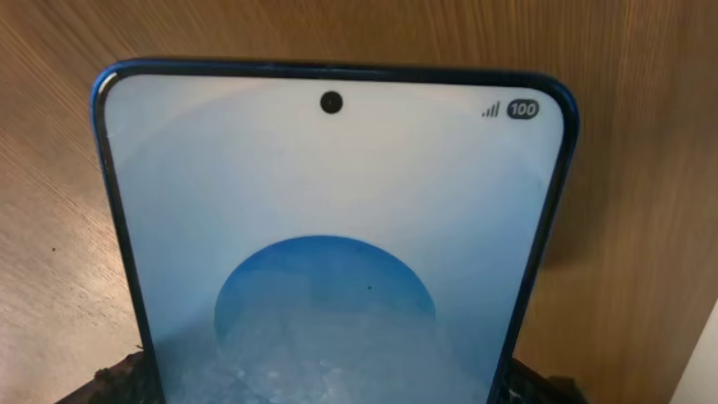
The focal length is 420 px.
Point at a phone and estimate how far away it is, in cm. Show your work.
Position in the image: (335, 192)
Opposite edges: (123, 258), (536, 269)
Apparent size = sqrt((536 - 123)^2 + (269 - 258)^2) = 413 px
True size ≈ 7.5 cm
Distance = focal length * true size / apparent size = 420 * 7.5 / 413 = 7.6 cm
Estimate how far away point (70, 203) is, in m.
0.246
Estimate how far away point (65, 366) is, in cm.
34.4
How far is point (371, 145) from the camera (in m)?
0.066
